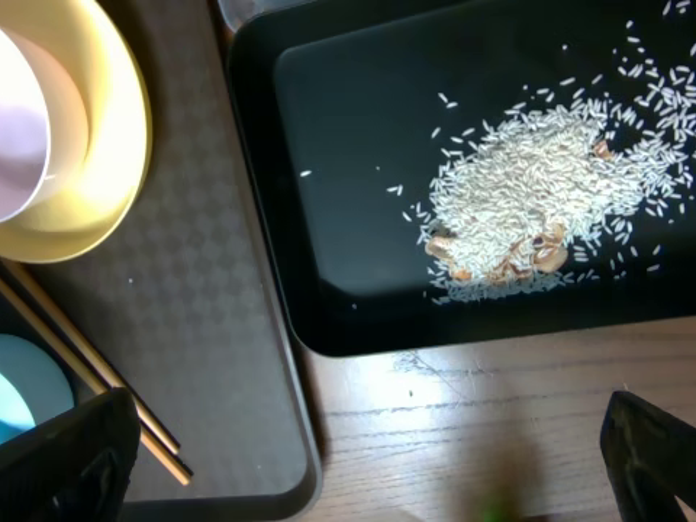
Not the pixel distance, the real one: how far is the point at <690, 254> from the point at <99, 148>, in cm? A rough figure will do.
About 36 cm, straight-line.
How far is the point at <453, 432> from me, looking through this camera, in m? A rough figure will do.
Estimated at 0.32 m.
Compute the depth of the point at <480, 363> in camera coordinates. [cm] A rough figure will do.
Looks like 30 cm.
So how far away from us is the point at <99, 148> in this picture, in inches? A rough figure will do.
12 in, roughly.
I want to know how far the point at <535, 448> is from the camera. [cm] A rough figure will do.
Its depth is about 31 cm.
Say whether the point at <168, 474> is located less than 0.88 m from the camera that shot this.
Yes.
